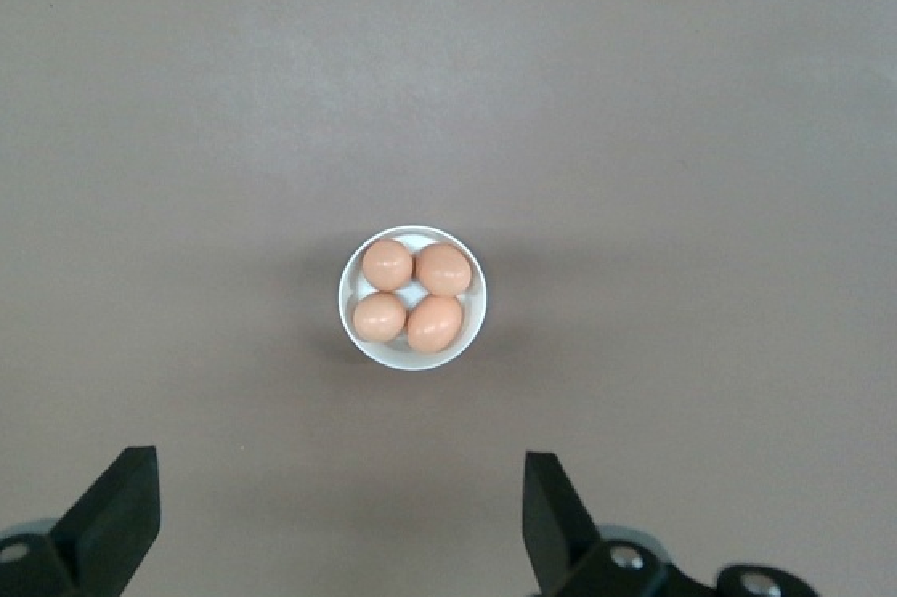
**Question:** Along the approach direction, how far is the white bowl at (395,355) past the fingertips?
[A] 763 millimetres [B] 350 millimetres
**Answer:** B

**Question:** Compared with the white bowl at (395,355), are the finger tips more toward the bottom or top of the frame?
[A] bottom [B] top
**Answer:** A

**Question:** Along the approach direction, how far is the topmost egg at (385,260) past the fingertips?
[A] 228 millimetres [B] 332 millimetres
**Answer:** B

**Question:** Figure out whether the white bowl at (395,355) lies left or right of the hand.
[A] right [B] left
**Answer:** A

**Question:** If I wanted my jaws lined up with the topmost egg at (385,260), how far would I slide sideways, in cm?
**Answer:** Right: 1.3 centimetres.

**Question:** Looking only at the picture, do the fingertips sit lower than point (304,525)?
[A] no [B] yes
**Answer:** A

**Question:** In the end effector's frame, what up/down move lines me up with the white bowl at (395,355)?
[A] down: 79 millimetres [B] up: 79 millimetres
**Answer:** A

